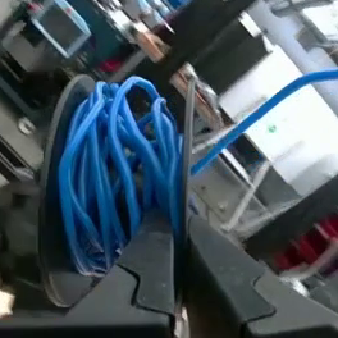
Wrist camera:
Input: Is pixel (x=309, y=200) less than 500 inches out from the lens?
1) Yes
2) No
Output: 1
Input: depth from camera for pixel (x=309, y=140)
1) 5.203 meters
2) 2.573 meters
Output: 1
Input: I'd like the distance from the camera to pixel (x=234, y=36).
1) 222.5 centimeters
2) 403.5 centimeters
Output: 2
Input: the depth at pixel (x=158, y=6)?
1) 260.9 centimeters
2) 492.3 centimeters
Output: 1
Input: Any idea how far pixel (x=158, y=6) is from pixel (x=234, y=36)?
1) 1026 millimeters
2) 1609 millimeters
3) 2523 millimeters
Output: 2
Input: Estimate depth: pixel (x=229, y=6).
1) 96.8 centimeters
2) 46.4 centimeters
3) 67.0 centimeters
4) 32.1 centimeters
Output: 3
